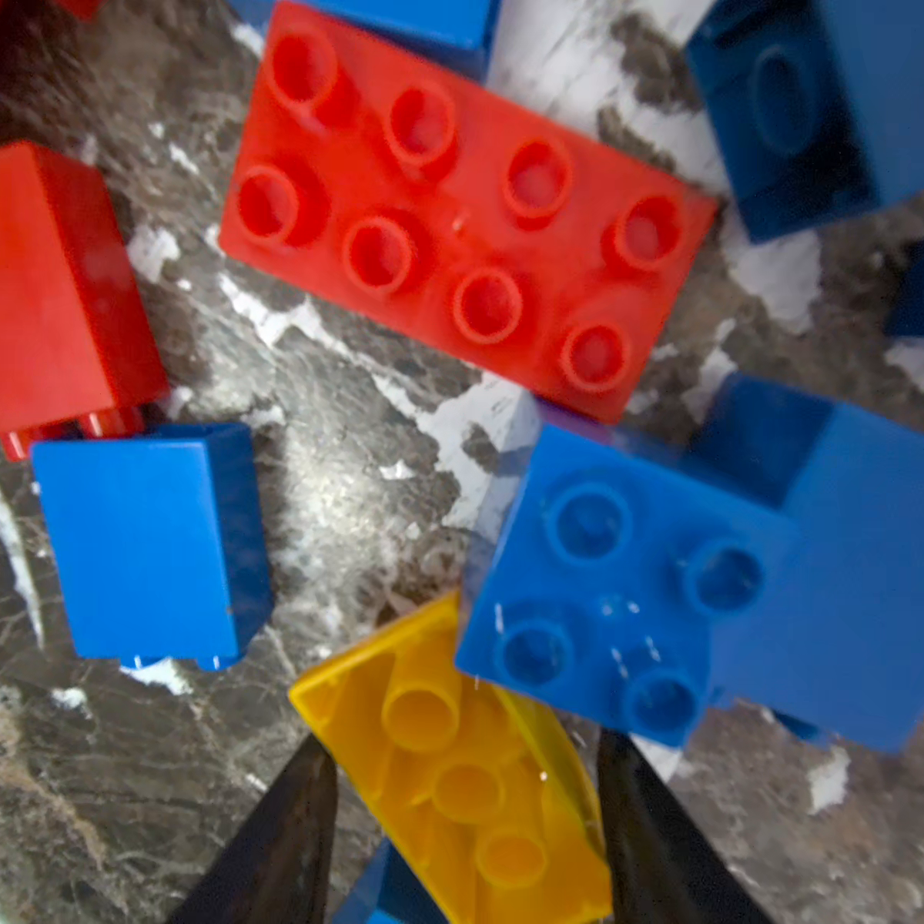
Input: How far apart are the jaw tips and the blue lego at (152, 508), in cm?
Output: roughly 6.9 cm
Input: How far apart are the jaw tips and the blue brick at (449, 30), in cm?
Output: roughly 10.8 cm
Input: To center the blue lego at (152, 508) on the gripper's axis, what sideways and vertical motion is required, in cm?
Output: left by 5.3 cm, up by 4.2 cm
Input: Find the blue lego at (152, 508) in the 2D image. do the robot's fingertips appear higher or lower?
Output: lower
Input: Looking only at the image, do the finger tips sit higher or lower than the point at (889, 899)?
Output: higher
